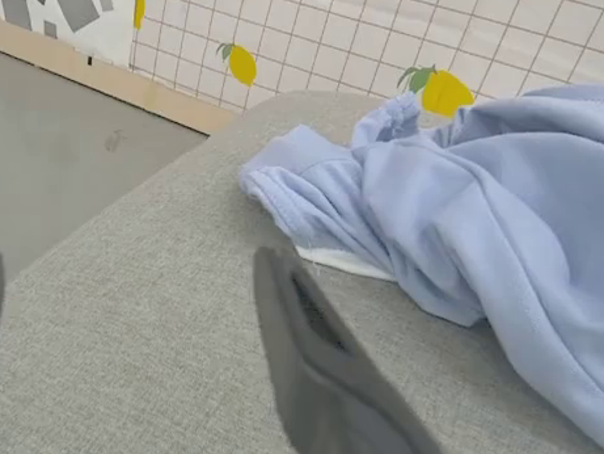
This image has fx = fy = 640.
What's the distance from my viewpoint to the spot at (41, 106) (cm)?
Approximately 114.2 cm.
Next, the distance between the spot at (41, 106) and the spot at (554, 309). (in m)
I'd say 1.071 m.
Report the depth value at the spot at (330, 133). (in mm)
The camera is 498 mm from the spot at (330, 133).
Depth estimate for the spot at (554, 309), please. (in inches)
Around 10.7 in.
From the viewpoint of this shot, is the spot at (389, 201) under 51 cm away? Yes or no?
yes
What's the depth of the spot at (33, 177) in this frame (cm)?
That's 94.9 cm.
